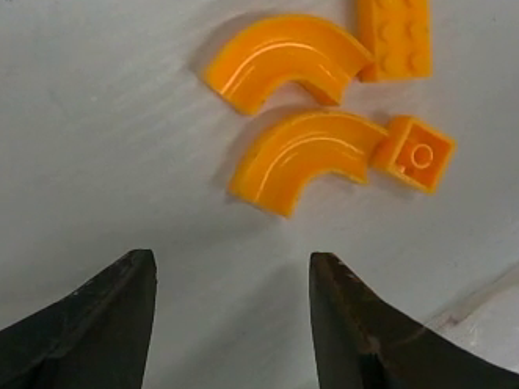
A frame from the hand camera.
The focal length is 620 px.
Operator: how much do we shift the wrist sideways to center the fingers on the orange curved lego at column 303, row 49
[cm]
Robot: 1.6 cm right
Operator: How far is the orange curved lego at column 303, row 49 in front of your fingers, counting only the gripper's forward direction?
(1) 11.0 cm
(2) 6.9 cm
(3) 4.4 cm
(4) 17.4 cm
Robot: 3
